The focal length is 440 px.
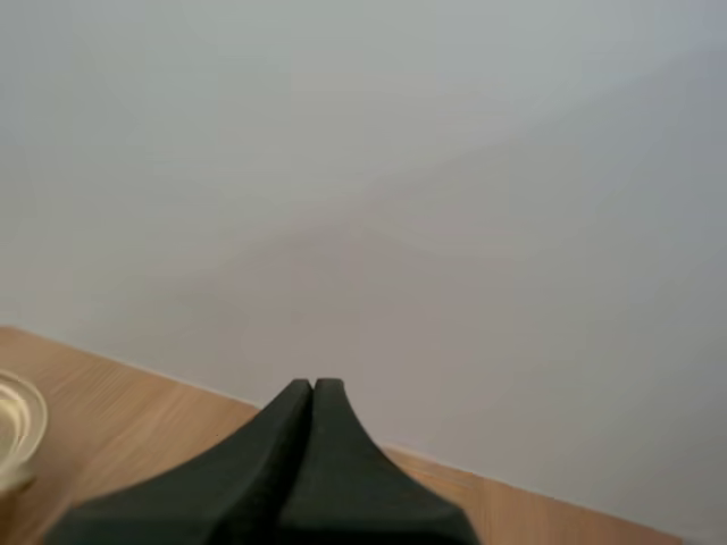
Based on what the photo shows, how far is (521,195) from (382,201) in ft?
0.379

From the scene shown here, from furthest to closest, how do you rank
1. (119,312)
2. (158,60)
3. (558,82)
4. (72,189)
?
(119,312) > (72,189) > (158,60) > (558,82)

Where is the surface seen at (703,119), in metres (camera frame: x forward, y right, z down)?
(0.321, 0.249, -0.116)

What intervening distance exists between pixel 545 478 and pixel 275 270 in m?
0.343

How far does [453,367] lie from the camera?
0.421m

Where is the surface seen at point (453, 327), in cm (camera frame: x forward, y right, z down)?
(40.8, 8.1, 4.7)

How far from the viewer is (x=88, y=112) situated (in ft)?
1.293

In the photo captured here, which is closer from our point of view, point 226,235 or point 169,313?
point 226,235

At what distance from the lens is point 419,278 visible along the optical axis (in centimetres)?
39.7

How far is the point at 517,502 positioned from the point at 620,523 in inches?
4.23

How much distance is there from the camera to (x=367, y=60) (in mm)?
344

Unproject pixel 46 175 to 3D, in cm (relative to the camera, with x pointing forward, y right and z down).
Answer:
(42.3, -31.1, -9.9)

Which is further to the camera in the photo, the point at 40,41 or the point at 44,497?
the point at 40,41

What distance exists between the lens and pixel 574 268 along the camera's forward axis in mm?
371

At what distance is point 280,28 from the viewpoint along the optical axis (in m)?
0.345

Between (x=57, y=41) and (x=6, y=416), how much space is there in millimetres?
309

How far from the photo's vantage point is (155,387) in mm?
468

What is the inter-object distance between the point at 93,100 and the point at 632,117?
0.449 meters

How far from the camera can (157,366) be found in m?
0.483

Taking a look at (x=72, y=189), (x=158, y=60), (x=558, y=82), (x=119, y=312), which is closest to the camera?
(x=558, y=82)

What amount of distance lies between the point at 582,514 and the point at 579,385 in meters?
0.143

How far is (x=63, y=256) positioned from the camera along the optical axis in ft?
1.483

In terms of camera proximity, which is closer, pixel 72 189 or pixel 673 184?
pixel 673 184
